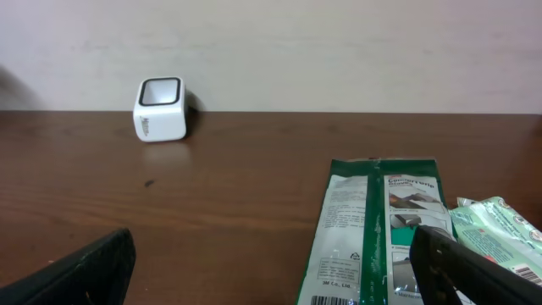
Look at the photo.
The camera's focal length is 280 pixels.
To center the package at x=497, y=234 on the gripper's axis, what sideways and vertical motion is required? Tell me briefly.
It's 23.4cm to the right and 12.2cm down.
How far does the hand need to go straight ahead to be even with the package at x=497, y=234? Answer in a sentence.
The approach depth from the fingertips to the package at x=497, y=234 is about 14.8cm.
